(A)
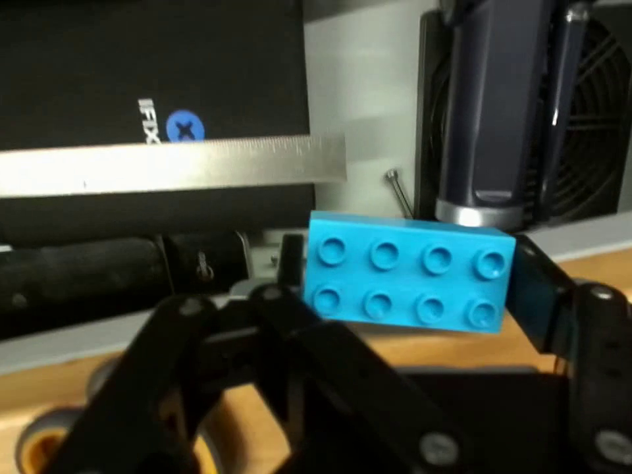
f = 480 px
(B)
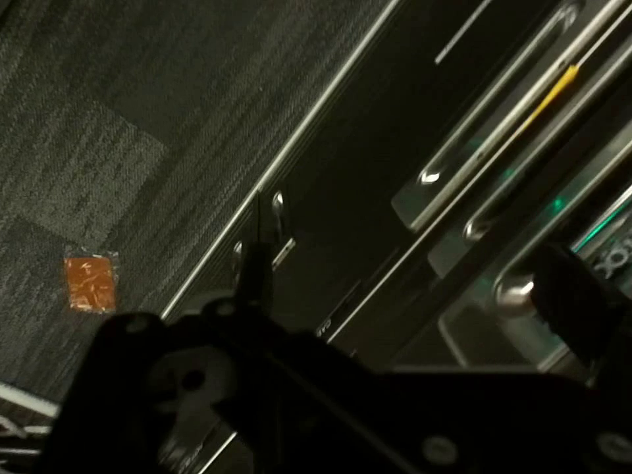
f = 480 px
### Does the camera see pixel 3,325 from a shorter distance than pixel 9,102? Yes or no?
No.

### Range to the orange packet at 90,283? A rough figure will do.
110 cm.

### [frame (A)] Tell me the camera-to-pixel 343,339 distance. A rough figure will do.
10 cm.

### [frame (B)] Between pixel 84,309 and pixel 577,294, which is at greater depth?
Pixel 84,309.

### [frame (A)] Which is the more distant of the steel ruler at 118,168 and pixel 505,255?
The steel ruler at 118,168.

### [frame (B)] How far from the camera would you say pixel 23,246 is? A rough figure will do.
105 cm.

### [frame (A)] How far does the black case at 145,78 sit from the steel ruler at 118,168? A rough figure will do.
5 cm.

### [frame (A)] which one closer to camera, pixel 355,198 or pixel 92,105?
Pixel 92,105.

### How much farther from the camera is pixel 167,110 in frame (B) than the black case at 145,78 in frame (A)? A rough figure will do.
70 cm.

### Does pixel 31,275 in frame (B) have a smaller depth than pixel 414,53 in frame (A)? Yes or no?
No.

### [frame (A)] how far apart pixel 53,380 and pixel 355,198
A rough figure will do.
20 cm.

